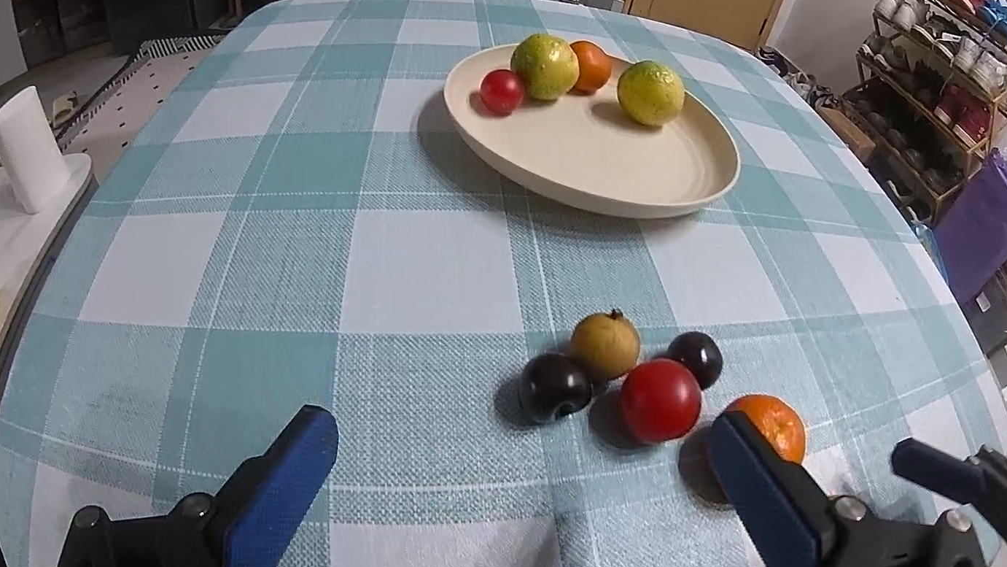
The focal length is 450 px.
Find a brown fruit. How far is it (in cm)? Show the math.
Position in the image: (604, 345)
Edge pixels: (582, 320), (630, 368)
Size in the image = √((630 − 582)² + (368 − 320)²) = 68 px
True size ≈ 2.6 cm
Distance from the camera = focal length × true size / size in the image = 450 × 2.6 / 68 = 17.2 cm
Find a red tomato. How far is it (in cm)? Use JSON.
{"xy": [658, 399], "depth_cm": 14.9}
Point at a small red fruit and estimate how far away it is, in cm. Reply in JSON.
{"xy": [502, 92], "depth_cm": 27.0}
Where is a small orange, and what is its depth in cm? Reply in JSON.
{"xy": [592, 64], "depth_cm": 30.5}
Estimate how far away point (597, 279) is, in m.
0.214
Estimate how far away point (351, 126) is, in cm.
26.1
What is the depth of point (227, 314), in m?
0.165
